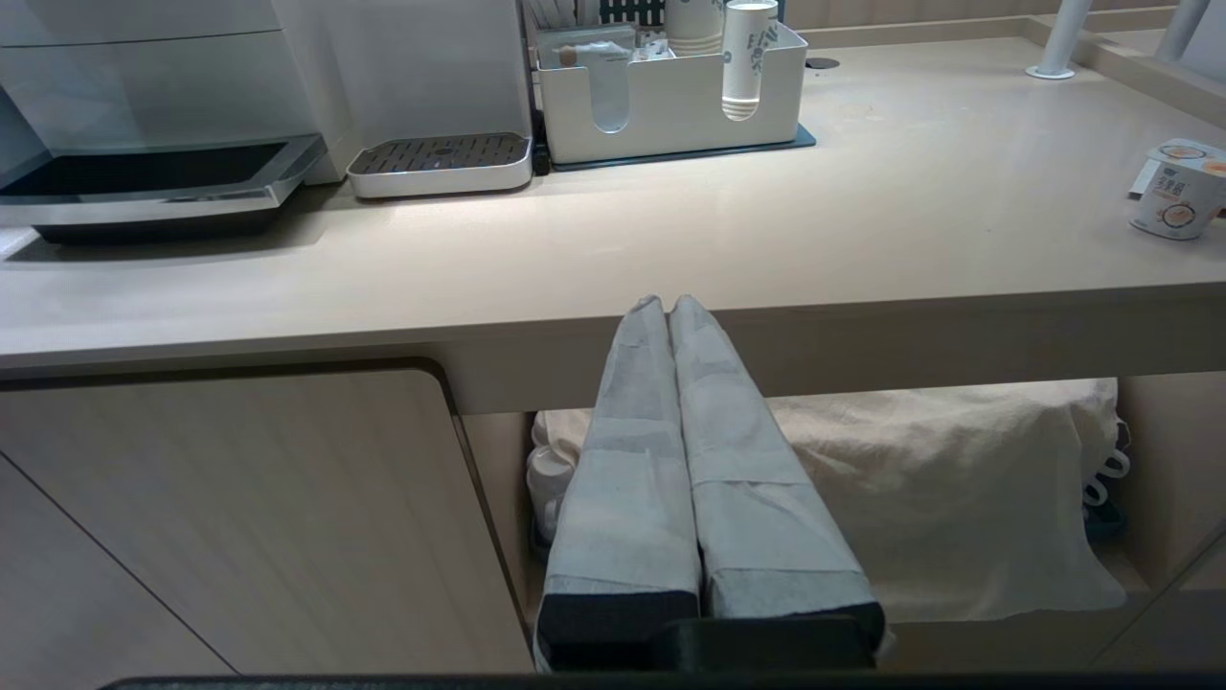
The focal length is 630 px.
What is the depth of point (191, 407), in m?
0.529
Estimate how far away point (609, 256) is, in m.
0.547
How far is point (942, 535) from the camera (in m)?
0.799
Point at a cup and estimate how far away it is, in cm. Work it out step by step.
Position in the image: (1181, 192)
Edge pixels: (1173, 240), (1189, 140)
Apparent size = sqrt((1189 - 1173)^2 + (240 - 140)^2) = 101 px
Physical size ≈ 8.1 cm
Distance = focal length * physical size / apparent size = 630 * 8.1 / 101 = 50.5 cm
